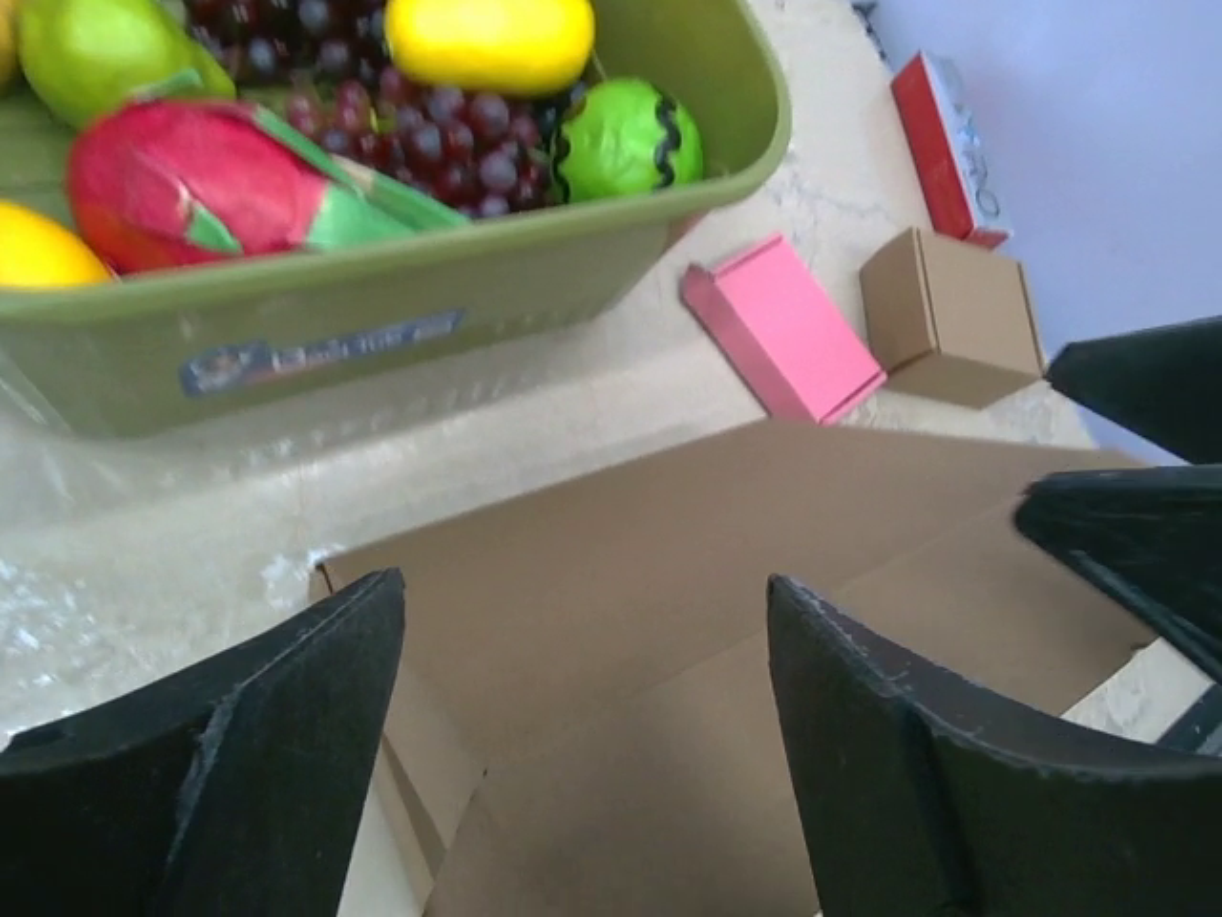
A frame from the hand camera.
What is the true length of the pink block, not its size in pixels?
=> 128 mm
Give an estimate of the distance between the green tub located at (146,354) and the paper box located at (936,115).
=> 643 mm
farther from camera: the green tub or the pink block?
=> the pink block
